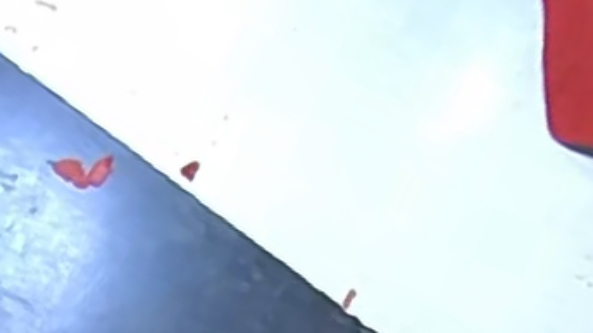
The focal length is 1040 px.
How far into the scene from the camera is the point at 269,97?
42.4cm

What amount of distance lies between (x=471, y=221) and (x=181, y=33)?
0.148m

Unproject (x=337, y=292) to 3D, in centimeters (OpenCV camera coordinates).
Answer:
(1.5, 4.5, 38.1)

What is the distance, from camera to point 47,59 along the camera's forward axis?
43.2 centimetres

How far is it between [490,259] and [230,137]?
0.110 m

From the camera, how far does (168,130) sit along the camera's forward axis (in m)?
0.421

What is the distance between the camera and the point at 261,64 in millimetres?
439

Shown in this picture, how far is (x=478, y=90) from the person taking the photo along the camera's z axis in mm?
435

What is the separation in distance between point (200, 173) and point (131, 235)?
0.056m

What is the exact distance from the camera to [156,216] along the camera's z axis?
14.11 inches

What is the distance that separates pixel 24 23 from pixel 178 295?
6.36 inches

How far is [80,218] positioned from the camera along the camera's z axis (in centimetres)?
35.5

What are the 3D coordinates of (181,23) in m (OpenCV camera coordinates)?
(-0.050, -0.062, 0.450)

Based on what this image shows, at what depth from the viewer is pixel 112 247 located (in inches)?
13.77

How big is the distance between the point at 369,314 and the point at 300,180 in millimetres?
57

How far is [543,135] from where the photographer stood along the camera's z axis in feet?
1.404

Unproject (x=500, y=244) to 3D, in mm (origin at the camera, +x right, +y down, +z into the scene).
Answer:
(76, 29, 389)
